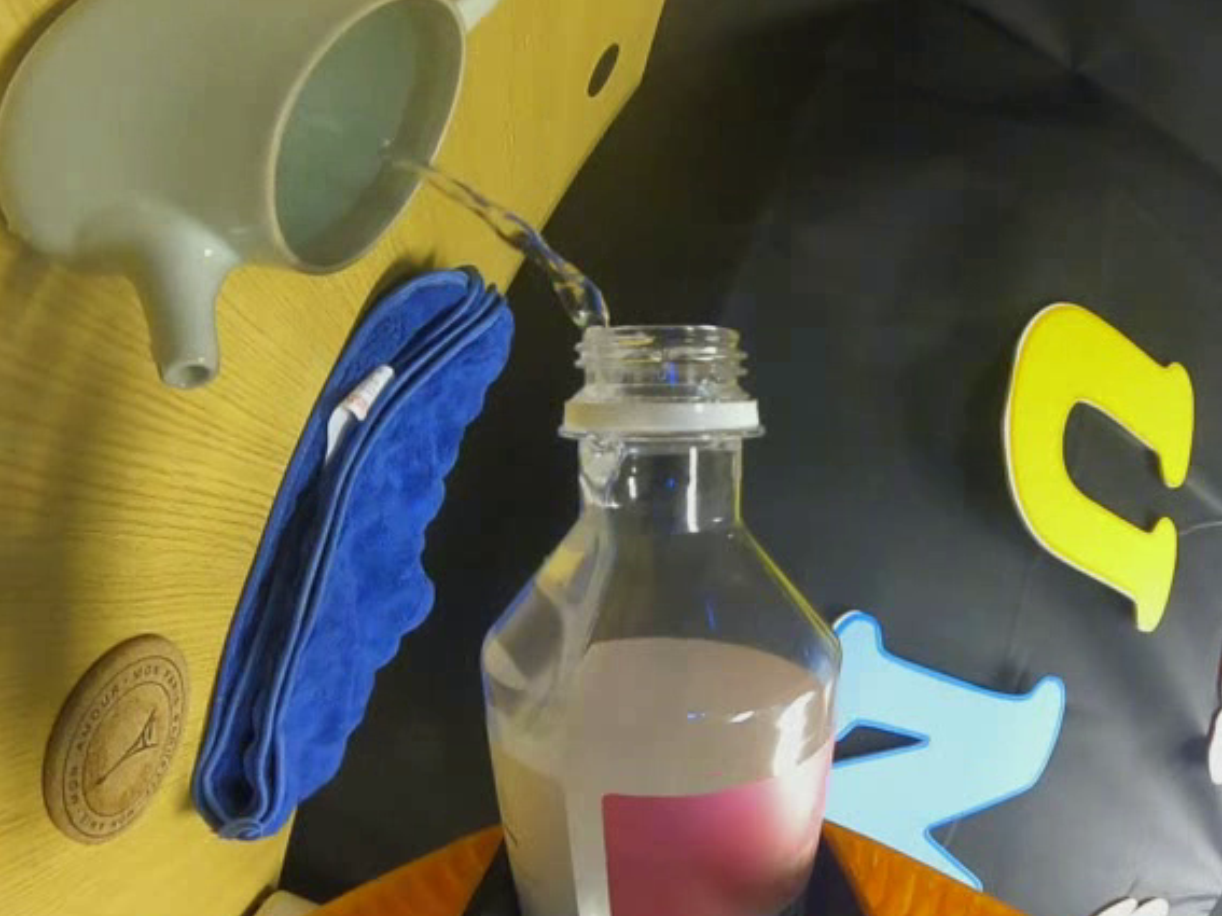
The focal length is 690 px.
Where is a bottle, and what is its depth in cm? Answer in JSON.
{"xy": [658, 654], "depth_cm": 8.3}
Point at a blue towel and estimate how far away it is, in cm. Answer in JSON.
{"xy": [302, 697], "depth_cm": 25.2}
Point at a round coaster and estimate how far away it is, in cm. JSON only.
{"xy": [130, 703], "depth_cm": 16.6}
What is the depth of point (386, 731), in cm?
39.9
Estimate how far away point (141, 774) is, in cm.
17.7
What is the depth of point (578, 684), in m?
0.082
